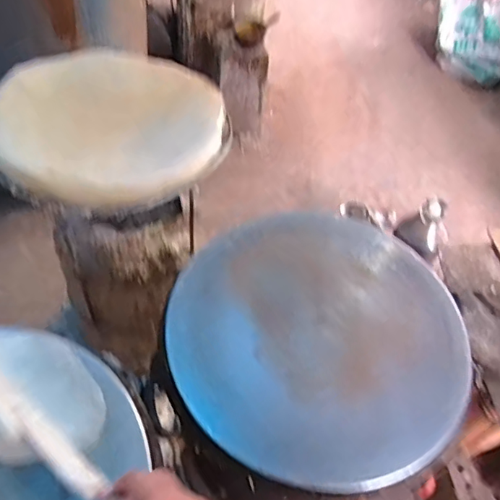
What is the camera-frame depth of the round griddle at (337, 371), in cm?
62.9
